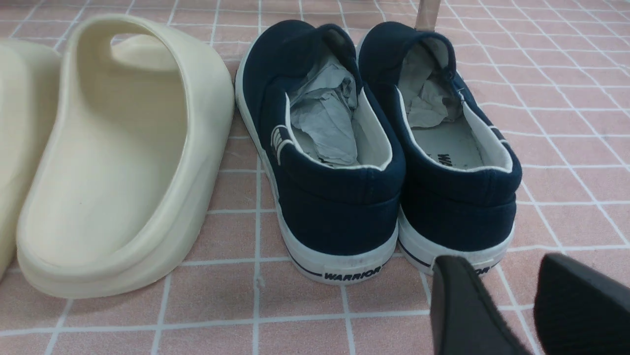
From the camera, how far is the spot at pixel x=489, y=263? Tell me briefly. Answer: The z-distance from the camera to the spot at pixel x=489, y=263 is 11 inches.
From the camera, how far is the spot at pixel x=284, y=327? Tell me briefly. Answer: The z-distance from the camera to the spot at pixel x=284, y=327 is 10 inches.
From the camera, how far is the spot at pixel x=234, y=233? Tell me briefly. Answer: The z-distance from the camera to the spot at pixel x=234, y=233 is 12 inches.
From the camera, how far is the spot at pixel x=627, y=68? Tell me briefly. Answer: The z-distance from the camera to the spot at pixel x=627, y=68 is 20 inches.
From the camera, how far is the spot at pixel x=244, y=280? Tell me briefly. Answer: The z-distance from the camera to the spot at pixel x=244, y=280 is 11 inches.
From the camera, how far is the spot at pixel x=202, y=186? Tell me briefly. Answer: The z-distance from the camera to the spot at pixel x=202, y=186 is 12 inches.
